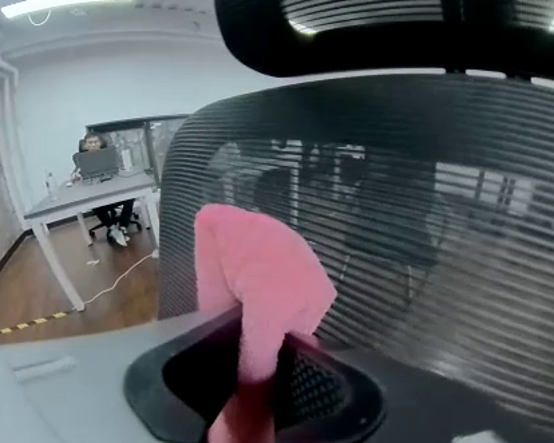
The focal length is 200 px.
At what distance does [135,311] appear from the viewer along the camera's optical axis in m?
1.08

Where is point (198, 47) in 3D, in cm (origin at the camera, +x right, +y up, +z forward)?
(-121.7, 279.0, 244.3)

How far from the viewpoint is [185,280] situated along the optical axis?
165 millimetres

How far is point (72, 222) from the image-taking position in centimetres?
215.1

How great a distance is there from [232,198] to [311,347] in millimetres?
105

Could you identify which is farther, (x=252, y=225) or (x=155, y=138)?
(x=155, y=138)

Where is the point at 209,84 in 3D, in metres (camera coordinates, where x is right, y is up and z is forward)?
(-1.099, 2.268, 2.821)

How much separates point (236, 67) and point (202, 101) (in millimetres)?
892

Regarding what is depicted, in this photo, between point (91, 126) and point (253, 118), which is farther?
point (91, 126)

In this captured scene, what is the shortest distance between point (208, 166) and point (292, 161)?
7.1 centimetres

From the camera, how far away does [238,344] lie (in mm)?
89

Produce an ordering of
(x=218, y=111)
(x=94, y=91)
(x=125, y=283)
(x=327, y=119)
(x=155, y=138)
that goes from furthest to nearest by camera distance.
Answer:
(x=155, y=138)
(x=94, y=91)
(x=125, y=283)
(x=218, y=111)
(x=327, y=119)

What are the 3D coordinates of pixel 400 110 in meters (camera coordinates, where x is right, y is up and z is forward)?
(0.063, 0.055, 0.086)

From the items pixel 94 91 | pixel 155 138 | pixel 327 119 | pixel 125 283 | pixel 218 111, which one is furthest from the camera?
pixel 155 138

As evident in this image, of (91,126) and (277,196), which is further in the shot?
(91,126)

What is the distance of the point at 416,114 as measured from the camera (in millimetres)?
82

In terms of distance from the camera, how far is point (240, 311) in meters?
0.09

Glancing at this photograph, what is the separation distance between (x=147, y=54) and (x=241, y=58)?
138.83 inches

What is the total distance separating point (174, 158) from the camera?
6.93 inches

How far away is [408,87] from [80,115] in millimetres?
3525

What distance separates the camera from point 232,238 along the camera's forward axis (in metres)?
0.11

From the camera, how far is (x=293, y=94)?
0.12 m
